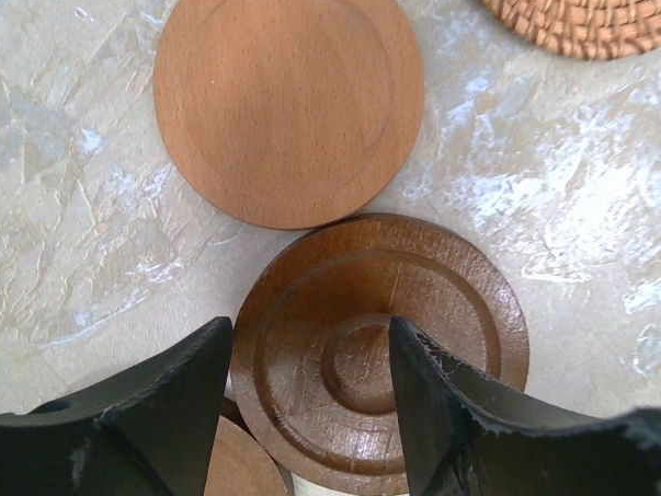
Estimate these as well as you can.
Checking the point at (200,399) against the point at (111,480), the farther from the camera turns out to be the point at (200,399).
The image puts the point at (218,183) at a depth of 14.8 centimetres.
The distance of the point at (622,136) from the point at (505,379) is about 9.6 centimetres.
